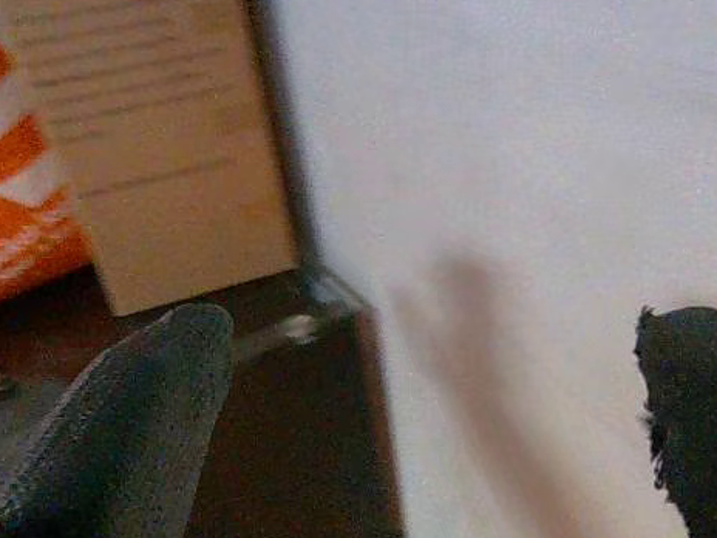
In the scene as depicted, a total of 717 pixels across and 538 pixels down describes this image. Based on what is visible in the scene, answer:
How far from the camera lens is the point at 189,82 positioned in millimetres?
523

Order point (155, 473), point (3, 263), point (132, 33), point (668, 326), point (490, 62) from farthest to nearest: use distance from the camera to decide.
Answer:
point (3, 263) > point (132, 33) > point (490, 62) > point (668, 326) > point (155, 473)

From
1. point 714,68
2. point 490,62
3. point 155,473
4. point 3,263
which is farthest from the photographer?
point 3,263

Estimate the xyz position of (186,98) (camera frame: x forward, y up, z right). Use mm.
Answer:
(527, 142, -143)

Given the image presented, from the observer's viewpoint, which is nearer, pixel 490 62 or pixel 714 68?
pixel 714 68

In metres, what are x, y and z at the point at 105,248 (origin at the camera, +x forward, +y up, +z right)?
(0.571, 0.019, -0.226)

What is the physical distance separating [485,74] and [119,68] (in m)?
0.315

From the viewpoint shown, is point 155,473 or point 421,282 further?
point 421,282

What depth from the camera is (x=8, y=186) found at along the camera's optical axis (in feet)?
1.921

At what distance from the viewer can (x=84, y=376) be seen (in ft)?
0.245

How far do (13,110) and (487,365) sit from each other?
470 mm

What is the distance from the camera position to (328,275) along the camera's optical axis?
0.638m

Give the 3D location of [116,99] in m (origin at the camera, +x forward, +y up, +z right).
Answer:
(0.510, 0.136, -0.194)

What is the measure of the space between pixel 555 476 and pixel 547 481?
0.044 feet

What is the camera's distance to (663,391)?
93 millimetres

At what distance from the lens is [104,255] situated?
575 mm

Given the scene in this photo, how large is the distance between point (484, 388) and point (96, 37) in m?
0.398

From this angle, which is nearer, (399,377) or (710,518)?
(710,518)

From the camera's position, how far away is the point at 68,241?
64.0 centimetres

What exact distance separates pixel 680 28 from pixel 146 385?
0.715 feet

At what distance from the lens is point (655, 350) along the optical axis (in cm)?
9.6

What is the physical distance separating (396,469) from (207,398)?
0.686 meters

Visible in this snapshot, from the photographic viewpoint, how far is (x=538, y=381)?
0.396 meters
